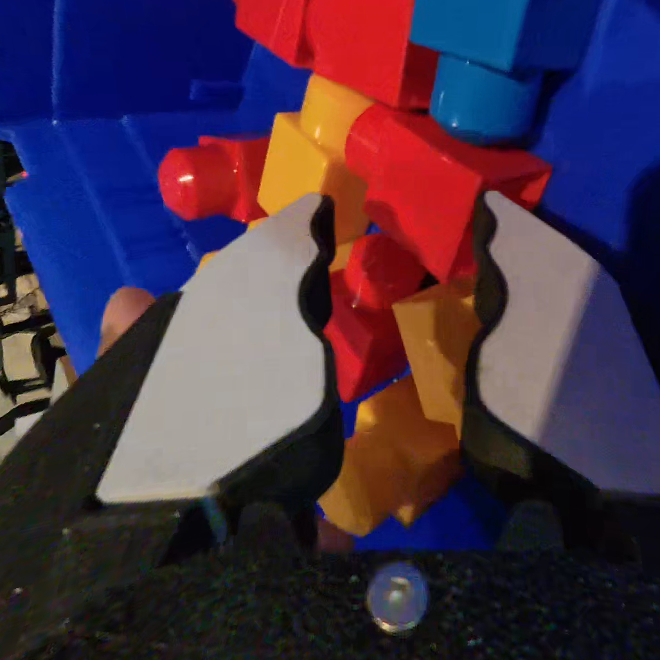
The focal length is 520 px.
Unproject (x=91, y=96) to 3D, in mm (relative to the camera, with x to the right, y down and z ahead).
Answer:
(-96, -98, 216)

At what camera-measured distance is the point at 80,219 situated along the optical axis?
209 millimetres

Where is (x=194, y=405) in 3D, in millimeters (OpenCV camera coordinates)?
(-18, 9, 79)

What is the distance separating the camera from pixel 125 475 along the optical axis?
72mm

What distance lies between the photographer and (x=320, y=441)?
75mm

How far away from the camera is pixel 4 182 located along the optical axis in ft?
7.91

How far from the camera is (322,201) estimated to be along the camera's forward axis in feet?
0.39

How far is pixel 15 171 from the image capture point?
243.3cm

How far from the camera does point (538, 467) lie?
0.221 feet

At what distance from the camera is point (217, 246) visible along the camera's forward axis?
224 mm

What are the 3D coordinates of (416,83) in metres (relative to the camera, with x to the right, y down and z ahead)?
(0.023, -0.066, 0.126)

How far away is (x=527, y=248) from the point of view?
0.331 feet
